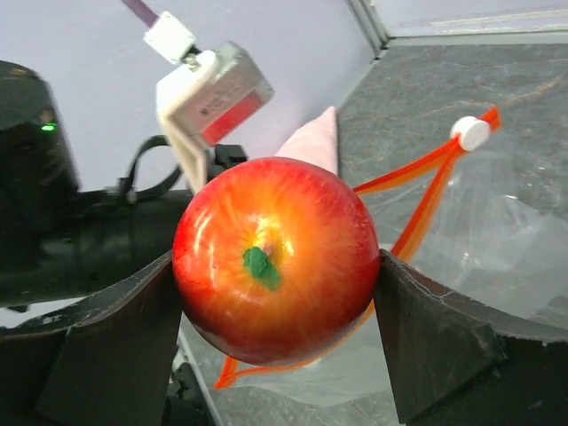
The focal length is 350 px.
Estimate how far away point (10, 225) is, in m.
0.147
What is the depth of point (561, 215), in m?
0.357
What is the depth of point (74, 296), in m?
0.179
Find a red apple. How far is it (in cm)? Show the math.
Pixel: (275, 258)
Edge pixels: (276, 158), (276, 365)
Size in pixels = 365 - 158 = 207 px
Real size ≈ 6.9 cm
Depth = focal length * real size / size in pixels = 350 * 6.9 / 207 = 11.7 cm
